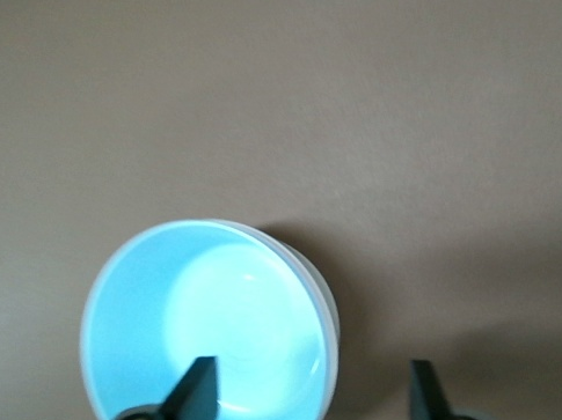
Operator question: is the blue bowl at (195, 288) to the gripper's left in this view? yes
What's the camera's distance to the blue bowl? 24.7 centimeters
